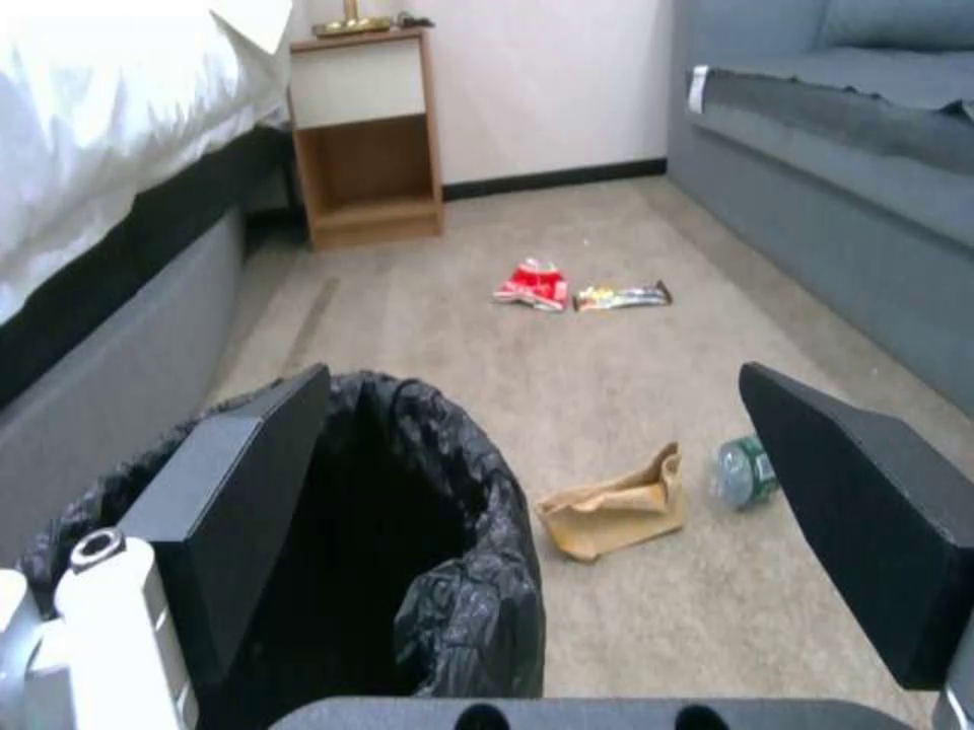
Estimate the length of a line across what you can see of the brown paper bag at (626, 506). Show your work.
True span: about 16.4 cm
Opposite edges: (553, 539), (681, 483)
Apparent span = sqrt((681 - 553)^2 + (539 - 483)^2) = 140 px
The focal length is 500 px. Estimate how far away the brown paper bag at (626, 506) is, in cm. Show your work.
Distance from the camera = focal length * true span / apparent span = 500 * 16.4 / 140 = 58.6 cm
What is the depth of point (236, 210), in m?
1.35
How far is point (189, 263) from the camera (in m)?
0.94
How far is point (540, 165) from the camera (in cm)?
180.4
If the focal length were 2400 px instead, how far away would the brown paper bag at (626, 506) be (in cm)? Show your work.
Distance from the camera = focal length * true span / apparent span = 2400 * 16.4 / 140 = 281.1 cm
